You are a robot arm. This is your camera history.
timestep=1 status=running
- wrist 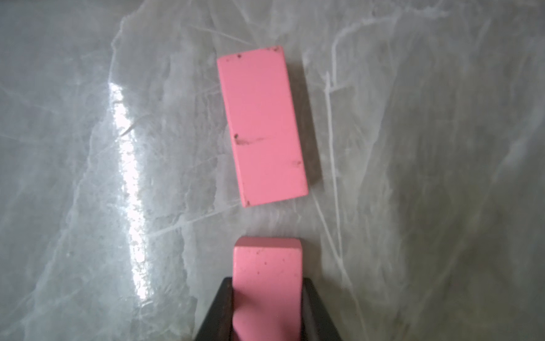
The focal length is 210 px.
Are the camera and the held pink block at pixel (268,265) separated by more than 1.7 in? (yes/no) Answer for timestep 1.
Yes

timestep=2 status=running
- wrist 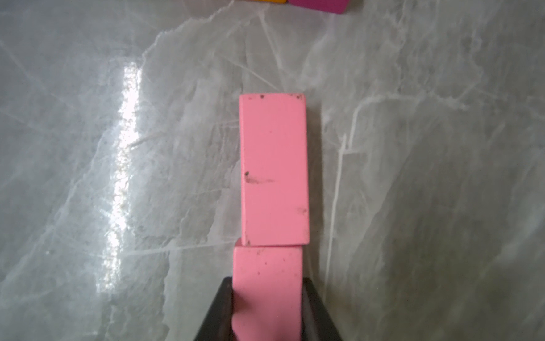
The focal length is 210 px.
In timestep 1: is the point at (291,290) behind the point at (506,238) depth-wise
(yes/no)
No

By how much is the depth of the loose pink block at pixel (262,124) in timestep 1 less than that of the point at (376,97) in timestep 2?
0.8 in

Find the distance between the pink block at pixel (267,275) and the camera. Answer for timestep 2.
3.3 in

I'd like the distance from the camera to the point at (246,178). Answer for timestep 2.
3.4 in

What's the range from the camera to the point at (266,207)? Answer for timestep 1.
4.0 in

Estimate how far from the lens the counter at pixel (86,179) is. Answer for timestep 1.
3.9 in

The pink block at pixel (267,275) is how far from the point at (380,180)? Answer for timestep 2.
2.8 in

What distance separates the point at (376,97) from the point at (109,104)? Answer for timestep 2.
5.2 in

